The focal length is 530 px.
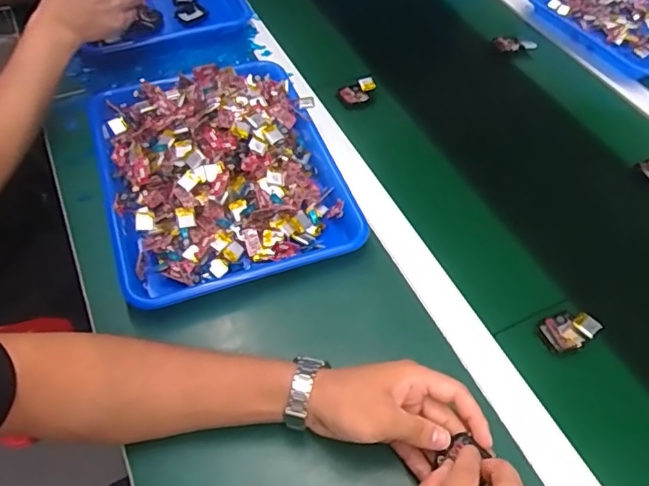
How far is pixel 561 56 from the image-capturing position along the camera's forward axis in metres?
0.757

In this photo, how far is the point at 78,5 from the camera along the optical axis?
59.5 cm

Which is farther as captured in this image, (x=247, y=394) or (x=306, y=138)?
(x=306, y=138)

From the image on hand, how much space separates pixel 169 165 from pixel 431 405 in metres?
0.357

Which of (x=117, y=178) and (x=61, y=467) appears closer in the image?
(x=117, y=178)

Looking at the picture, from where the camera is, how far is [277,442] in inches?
17.09

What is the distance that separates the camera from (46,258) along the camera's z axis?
773 millimetres

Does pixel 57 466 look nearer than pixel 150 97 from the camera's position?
No

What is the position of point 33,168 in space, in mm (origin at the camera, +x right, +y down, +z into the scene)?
(-408, -105, 749)

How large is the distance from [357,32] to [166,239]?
1.081 meters

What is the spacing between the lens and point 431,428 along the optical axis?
0.400 m

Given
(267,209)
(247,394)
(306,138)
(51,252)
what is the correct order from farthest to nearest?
(51,252) → (306,138) → (267,209) → (247,394)

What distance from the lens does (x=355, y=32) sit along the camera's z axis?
1.420 meters

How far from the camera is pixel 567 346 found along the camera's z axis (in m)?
0.495

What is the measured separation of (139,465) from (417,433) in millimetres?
219

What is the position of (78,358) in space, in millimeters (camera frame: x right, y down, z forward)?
(-187, 88, 406)

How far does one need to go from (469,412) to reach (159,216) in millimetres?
364

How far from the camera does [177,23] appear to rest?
76.9cm

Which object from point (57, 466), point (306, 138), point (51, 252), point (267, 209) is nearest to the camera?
point (267, 209)

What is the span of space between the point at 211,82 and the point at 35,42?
0.200m

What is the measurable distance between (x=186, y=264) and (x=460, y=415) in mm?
291

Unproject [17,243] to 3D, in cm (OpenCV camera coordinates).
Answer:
(-43.2, 0.0, 75.2)

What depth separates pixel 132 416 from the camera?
1.342ft
